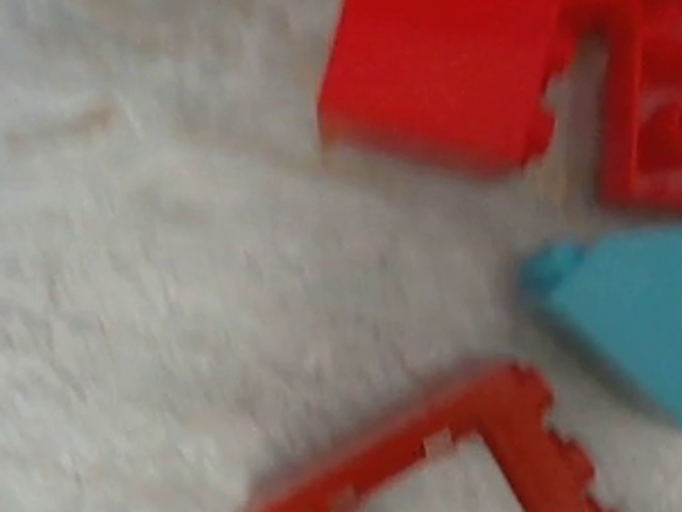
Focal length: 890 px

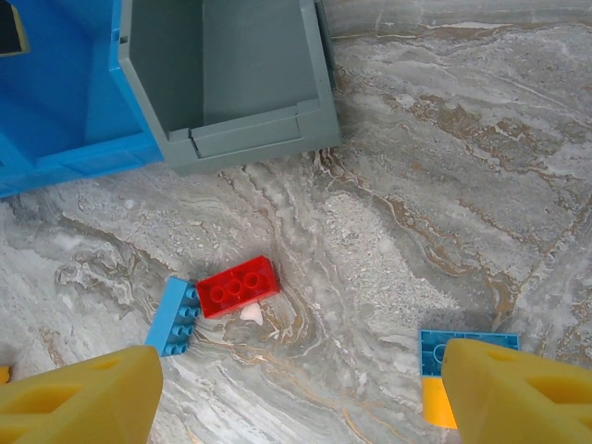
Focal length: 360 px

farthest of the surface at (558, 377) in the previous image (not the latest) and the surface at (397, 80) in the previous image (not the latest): the surface at (558, 377) in the previous image (not the latest)
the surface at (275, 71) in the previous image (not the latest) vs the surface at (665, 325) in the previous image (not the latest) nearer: the surface at (665, 325) in the previous image (not the latest)
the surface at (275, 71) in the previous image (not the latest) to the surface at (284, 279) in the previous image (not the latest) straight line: 1.7 inches
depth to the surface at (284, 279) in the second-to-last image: 7.4 inches
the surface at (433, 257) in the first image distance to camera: 7.4 inches
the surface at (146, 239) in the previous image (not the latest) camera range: 7.4 inches
